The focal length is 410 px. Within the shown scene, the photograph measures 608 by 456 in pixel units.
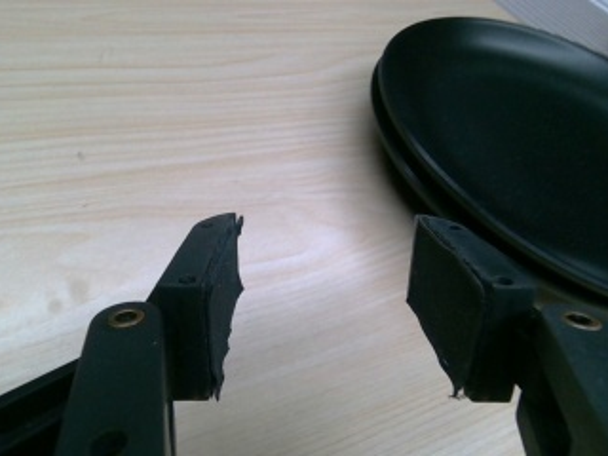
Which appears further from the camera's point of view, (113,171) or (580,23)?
(580,23)

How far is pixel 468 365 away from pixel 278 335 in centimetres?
9.1

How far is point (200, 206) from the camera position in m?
0.184

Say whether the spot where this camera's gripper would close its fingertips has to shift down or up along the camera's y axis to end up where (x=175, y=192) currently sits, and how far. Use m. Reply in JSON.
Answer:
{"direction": "up", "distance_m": 0.023}

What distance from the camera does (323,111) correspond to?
245 millimetres

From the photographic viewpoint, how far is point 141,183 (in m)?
0.184

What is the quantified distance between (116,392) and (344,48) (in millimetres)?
288

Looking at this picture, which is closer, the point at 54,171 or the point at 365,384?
the point at 365,384

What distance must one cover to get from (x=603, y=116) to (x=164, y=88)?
275mm

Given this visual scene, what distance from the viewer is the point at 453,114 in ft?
0.788

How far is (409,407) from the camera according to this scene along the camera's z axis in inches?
5.98

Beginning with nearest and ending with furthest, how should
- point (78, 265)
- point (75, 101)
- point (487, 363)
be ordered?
point (487, 363) → point (78, 265) → point (75, 101)

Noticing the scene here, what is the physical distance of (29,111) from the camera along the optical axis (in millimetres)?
194

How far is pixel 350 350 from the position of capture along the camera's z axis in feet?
0.525

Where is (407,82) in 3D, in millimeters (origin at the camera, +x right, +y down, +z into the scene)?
(57, -81, 230)

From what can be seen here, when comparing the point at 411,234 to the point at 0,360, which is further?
the point at 411,234

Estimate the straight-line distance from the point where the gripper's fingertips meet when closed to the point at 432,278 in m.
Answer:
0.031

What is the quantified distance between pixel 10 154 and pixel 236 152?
101 millimetres

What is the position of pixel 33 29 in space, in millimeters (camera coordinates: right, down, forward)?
(-155, -114, 230)

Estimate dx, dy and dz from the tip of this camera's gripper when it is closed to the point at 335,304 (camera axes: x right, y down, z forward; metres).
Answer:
(0.007, 0.024, 0.057)

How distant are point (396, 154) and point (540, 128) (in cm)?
12.1

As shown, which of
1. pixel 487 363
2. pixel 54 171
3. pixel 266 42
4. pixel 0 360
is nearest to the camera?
pixel 487 363

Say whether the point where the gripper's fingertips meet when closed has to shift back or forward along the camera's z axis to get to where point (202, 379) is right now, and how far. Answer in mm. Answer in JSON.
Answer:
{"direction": "back", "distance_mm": 37}

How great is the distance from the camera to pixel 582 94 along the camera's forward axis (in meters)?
0.279

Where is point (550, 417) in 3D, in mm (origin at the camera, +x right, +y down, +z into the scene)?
(39, 30, 65)

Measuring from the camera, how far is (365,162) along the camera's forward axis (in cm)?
22.6

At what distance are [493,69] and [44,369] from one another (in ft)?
0.969
